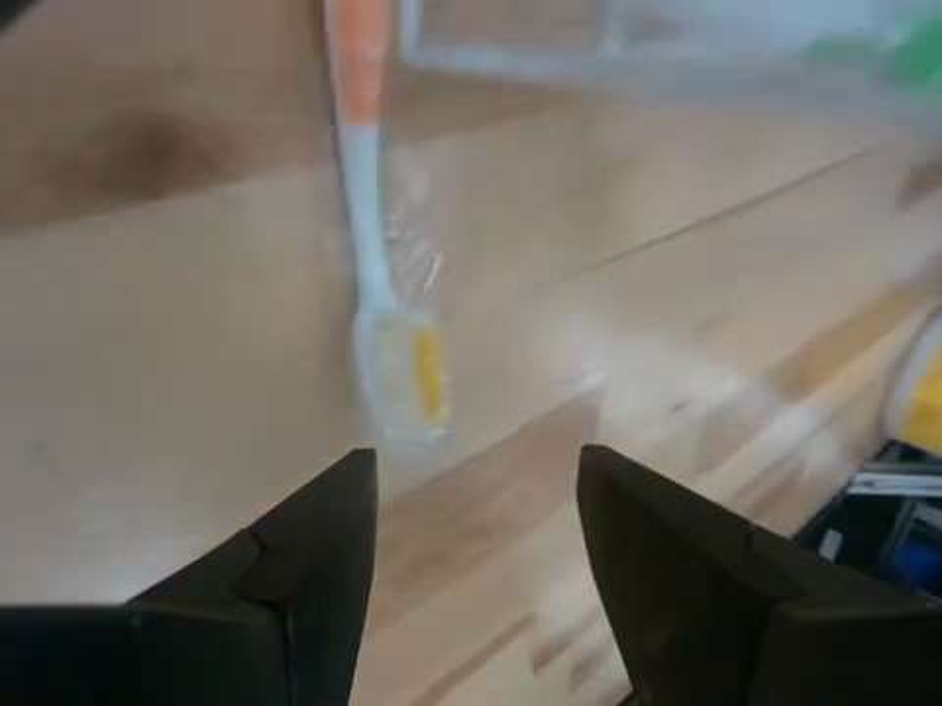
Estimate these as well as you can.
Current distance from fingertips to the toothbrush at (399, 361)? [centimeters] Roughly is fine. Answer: 4
